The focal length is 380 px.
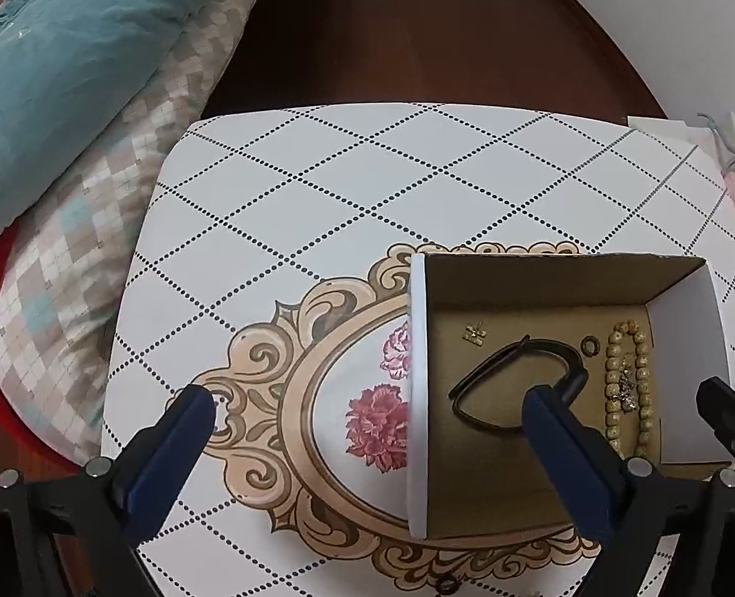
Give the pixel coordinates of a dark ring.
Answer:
(445, 585)

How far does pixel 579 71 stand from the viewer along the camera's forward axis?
35.45 inches

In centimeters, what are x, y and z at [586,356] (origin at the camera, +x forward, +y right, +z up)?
(19.8, 13.3, -3.7)

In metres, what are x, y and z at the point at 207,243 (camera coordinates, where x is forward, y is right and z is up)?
(0.241, -0.110, 0.037)

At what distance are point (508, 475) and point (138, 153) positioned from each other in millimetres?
386

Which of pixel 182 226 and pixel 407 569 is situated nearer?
pixel 407 569

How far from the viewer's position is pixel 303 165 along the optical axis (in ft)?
0.847

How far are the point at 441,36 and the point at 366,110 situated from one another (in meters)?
0.995

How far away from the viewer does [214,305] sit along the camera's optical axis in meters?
0.224

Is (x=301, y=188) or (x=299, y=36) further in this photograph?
(x=299, y=36)

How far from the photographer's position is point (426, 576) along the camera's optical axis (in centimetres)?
16.4

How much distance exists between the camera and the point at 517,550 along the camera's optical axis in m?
0.165

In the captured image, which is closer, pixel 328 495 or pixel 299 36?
pixel 328 495

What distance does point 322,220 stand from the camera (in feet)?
0.791

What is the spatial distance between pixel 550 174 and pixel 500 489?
219mm

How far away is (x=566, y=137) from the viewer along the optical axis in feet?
0.849

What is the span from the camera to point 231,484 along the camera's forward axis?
0.613 ft

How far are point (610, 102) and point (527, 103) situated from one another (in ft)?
1.062
